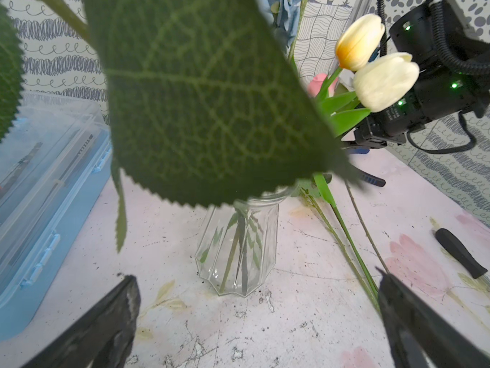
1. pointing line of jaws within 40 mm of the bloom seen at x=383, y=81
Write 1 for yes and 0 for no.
0
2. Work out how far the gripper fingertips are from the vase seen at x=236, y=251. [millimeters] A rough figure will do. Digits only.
192
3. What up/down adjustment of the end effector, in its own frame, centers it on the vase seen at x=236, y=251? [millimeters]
132 down
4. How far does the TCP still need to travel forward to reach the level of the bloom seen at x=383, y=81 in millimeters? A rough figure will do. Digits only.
118
